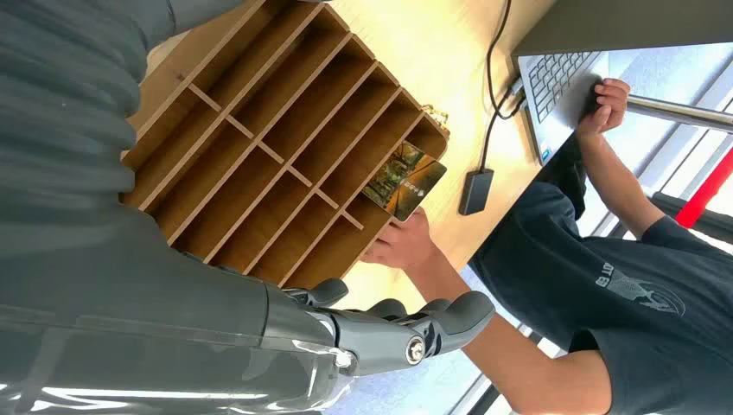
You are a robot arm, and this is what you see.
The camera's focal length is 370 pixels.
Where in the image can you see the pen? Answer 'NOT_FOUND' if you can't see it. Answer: NOT_FOUND
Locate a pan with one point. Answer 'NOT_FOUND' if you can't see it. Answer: NOT_FOUND
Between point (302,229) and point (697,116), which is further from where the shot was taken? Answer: Point (697,116)
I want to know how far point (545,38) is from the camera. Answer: 18.9 in
